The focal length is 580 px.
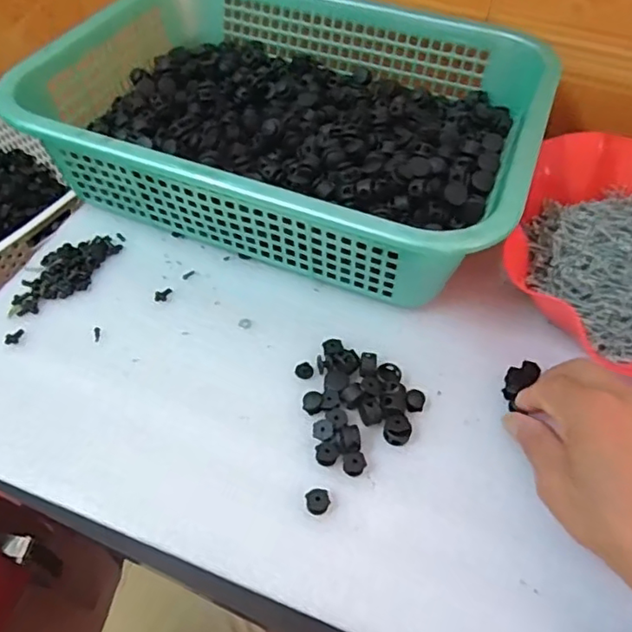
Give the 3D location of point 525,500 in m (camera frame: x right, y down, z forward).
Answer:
(0.128, 0.113, 0.360)

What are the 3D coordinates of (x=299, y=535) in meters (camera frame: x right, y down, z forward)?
(-0.010, 0.127, 0.339)

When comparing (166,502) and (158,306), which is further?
(158,306)

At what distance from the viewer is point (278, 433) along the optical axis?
1.240 feet

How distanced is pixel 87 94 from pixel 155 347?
0.260 metres

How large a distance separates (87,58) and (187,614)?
472mm

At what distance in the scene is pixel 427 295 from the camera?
16.96 inches

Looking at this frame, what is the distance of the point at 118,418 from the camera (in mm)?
383

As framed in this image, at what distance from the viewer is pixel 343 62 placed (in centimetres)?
58.6

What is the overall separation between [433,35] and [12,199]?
21.49 inches

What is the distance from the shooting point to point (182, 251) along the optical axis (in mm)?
474

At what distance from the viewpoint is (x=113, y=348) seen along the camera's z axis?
1.360 ft

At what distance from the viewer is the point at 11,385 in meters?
0.393

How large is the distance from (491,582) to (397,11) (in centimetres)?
48.7

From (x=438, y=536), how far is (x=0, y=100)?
42.5cm

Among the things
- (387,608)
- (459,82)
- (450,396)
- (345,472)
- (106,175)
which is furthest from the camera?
(459,82)

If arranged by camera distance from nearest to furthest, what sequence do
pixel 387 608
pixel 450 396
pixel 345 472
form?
pixel 387 608 → pixel 345 472 → pixel 450 396

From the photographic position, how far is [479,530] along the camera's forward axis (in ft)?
1.146

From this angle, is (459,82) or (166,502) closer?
(166,502)

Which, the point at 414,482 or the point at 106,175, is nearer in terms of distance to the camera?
the point at 414,482

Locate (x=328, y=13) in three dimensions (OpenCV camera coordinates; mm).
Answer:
(12, -296, 570)

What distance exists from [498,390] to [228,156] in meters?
0.275

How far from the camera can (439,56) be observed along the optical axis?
55.5 cm
